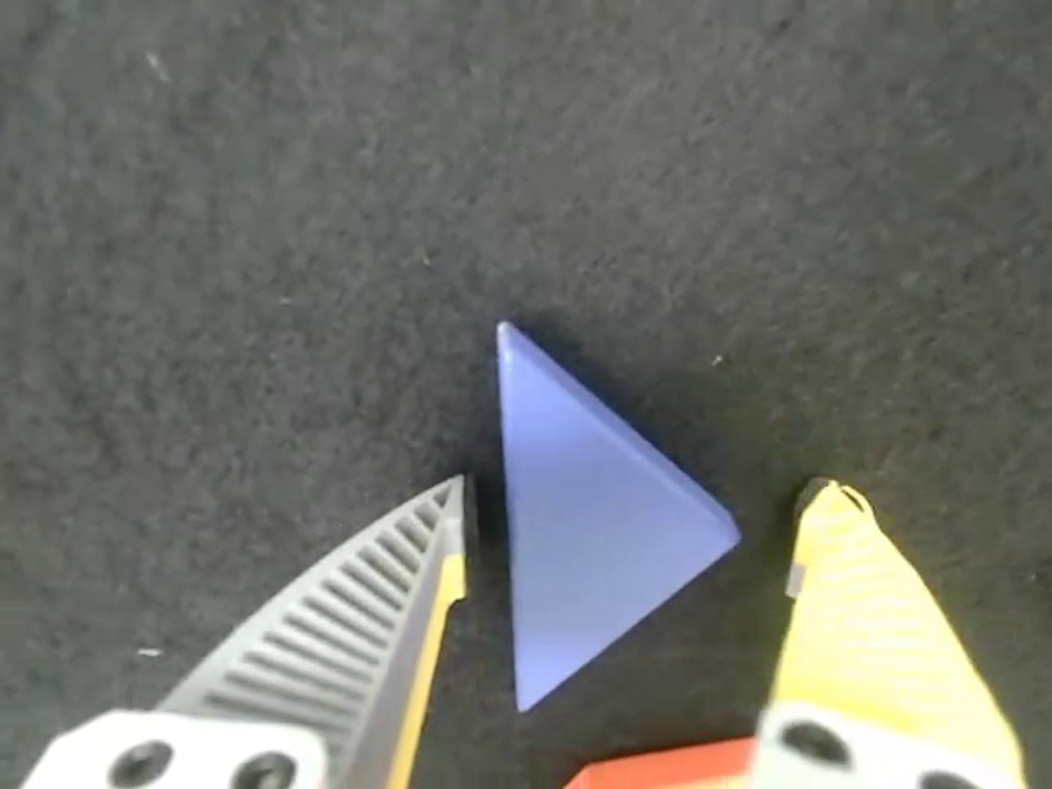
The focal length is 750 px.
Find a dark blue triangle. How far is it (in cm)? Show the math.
Pixel: (582, 518)
Opposite edges: (507, 516), (722, 504)
Span in the image = sqrt((722 - 507)^2 + (516 - 504)^2) = 215 px
True span: about 3.3 cm
Distance = focal length * true span / span in the image = 750 * 3.3 / 215 = 11.5 cm
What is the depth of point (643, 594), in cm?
11.7
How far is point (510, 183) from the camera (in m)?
0.093
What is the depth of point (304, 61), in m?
0.087
